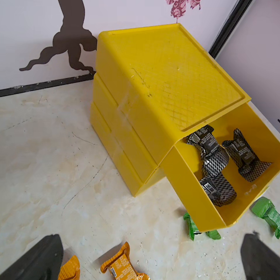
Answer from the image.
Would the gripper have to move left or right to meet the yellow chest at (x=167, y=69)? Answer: right
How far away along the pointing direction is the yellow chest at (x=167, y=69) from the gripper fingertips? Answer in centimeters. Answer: approximately 25.6 centimeters
